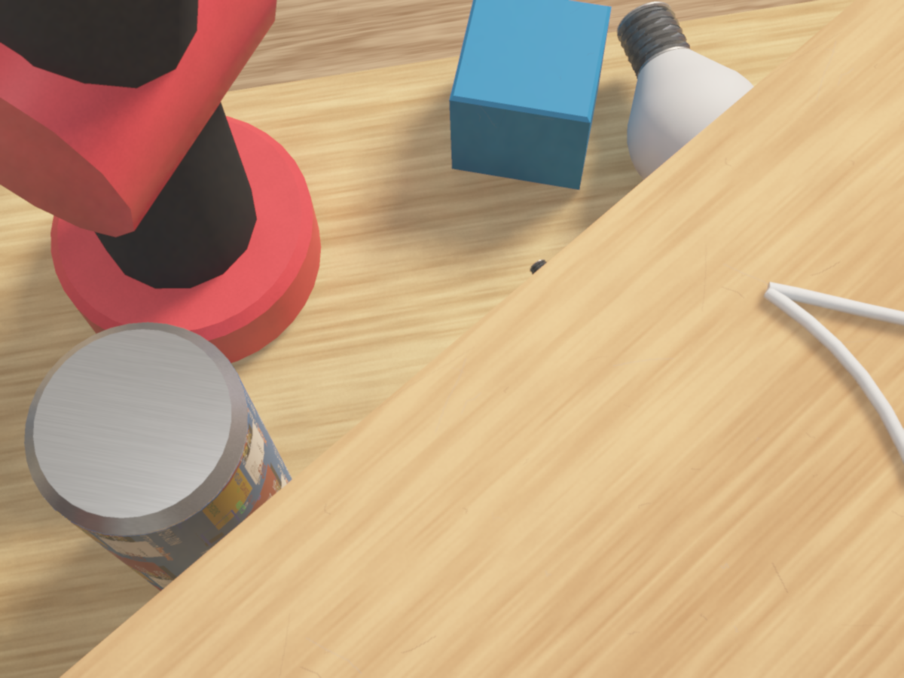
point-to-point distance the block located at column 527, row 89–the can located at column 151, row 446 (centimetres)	21.2
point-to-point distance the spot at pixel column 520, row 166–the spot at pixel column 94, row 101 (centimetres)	21.7
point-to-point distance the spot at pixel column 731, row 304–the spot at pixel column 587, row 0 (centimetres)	135.2
